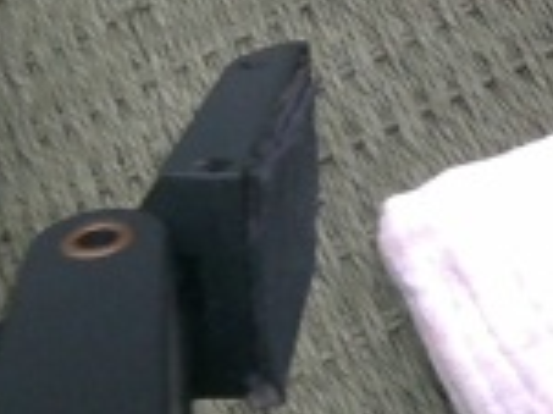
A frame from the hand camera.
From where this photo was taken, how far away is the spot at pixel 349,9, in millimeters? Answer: 228 mm.
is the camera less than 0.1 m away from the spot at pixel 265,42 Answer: No.
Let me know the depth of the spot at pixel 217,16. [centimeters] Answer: 23.9 cm.
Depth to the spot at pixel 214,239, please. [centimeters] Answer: 8.1 cm.
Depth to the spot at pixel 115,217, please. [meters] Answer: 0.082 m.
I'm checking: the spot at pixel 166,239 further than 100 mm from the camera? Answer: No.
